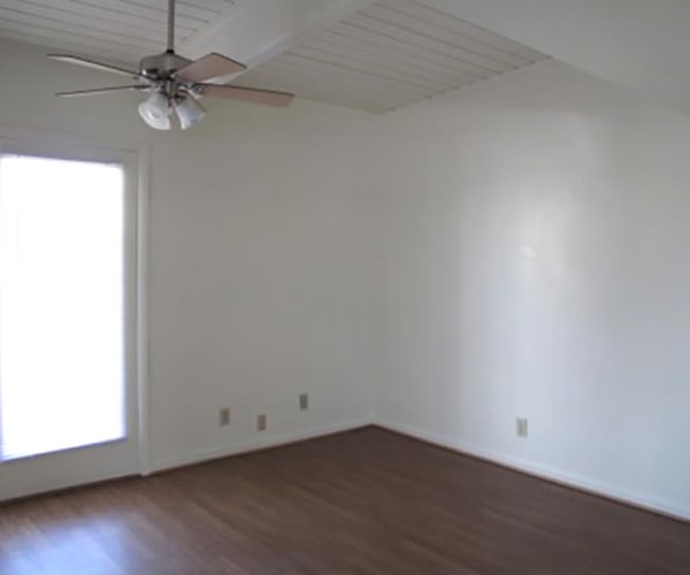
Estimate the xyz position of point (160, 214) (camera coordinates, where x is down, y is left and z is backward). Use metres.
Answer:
(-0.48, 1.21, -3.99)

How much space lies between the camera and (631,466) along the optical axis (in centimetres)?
349

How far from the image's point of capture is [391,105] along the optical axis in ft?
15.7

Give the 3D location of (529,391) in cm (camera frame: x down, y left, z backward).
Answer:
(68, -121, -401)

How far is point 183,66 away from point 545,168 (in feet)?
8.04

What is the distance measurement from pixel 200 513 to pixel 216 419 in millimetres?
992

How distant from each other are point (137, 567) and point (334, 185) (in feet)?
10.2

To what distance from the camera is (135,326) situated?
154 inches

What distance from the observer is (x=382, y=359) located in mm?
5102

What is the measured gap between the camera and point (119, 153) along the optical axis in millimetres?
3818

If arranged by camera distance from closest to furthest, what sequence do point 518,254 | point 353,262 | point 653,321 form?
1. point 653,321
2. point 518,254
3. point 353,262

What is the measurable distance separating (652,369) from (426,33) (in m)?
2.24

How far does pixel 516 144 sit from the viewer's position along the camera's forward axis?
4.02m

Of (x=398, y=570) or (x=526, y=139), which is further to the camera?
(x=526, y=139)

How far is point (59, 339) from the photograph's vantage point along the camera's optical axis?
3.63m

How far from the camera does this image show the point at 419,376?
4801mm

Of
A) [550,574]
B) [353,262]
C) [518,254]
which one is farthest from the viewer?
[353,262]

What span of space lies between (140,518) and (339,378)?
6.79 ft

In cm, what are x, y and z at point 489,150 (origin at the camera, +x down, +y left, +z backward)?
(-94, -99, -420)

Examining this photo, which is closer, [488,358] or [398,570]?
[398,570]

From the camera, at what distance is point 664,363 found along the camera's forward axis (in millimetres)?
3342

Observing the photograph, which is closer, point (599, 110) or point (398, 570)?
point (398, 570)

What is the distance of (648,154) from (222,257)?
2749 millimetres
